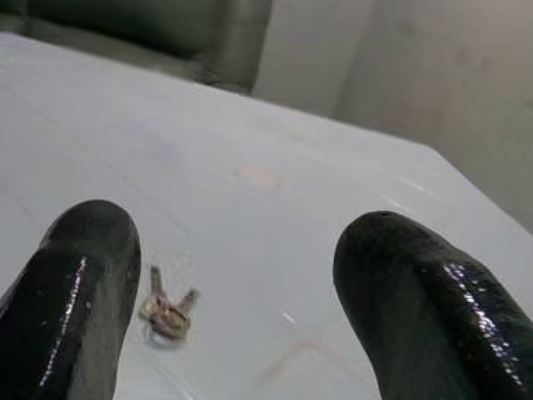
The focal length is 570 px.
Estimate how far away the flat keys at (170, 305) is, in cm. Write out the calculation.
Real size: about 2.7 cm
Edge pixels: (146, 299), (189, 311)
Apparent size = sqrt((189 - 146)^2 + (311 - 299)^2) = 45 px
Depth = focal length * real size / apparent size = 570 * 2.7 / 45 = 34.2 cm
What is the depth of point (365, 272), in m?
0.094
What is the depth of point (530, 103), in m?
1.107
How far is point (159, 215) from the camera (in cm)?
46.3
